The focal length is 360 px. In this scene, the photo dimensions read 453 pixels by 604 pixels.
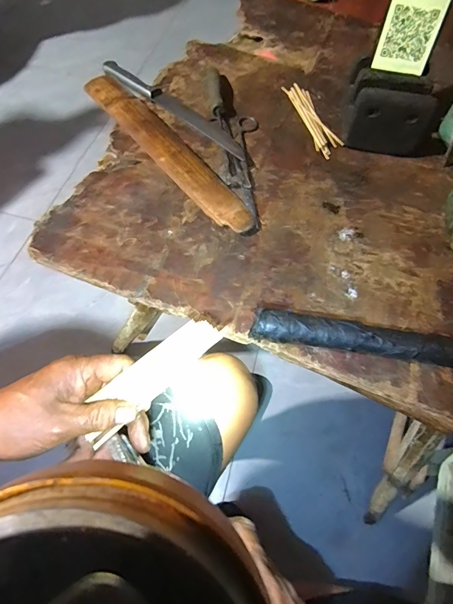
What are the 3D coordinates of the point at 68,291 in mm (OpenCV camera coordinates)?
(-469, -32, 1079)

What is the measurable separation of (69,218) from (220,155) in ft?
0.734

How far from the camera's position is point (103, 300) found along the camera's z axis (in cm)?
107.4

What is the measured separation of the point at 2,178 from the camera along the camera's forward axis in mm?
1331

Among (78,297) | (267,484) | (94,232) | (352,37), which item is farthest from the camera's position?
(78,297)

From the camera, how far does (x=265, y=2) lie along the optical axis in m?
0.699

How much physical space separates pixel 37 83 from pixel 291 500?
1851 millimetres

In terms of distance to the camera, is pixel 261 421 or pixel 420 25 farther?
pixel 261 421

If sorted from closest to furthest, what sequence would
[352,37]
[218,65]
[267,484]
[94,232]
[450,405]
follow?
[450,405] → [94,232] → [218,65] → [352,37] → [267,484]

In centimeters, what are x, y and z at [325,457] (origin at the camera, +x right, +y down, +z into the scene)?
(24.5, 38.4, 89.9)

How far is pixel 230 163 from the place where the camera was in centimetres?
50.8

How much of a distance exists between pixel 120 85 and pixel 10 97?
136.3 cm

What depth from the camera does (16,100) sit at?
5.067 feet

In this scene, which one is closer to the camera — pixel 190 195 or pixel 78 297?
pixel 190 195

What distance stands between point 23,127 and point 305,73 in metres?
1.238

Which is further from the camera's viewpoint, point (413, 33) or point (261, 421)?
point (261, 421)

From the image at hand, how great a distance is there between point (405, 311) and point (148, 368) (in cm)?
29.1

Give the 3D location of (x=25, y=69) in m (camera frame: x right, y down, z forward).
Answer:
(-0.883, -1.022, 1.594)

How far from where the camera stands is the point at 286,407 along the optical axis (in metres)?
0.974

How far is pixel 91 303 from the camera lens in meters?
1.072

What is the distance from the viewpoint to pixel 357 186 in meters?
0.508

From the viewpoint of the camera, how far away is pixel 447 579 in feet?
1.921

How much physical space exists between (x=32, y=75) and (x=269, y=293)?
1763 mm
